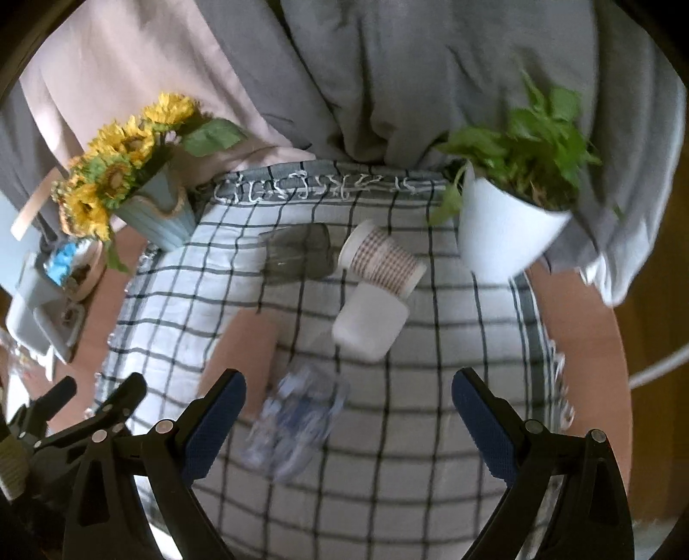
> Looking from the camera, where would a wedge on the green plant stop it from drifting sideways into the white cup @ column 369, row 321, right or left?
left
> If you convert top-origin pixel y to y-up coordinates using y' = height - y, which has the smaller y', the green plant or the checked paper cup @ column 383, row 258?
the checked paper cup
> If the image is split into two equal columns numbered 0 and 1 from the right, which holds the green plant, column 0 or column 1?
column 0
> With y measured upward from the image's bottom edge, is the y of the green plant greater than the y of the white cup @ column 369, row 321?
yes
